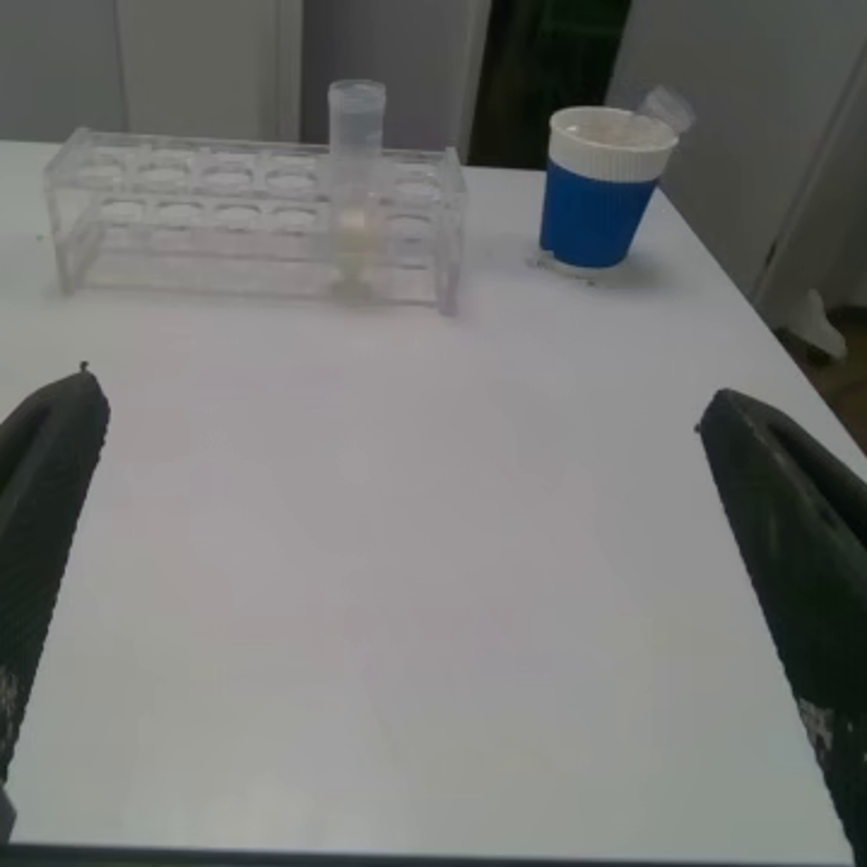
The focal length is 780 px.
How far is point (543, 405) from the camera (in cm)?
40.8
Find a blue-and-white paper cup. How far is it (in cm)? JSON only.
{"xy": [610, 143], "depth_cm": 49.8}
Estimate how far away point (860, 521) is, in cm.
9.2
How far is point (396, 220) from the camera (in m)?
0.47
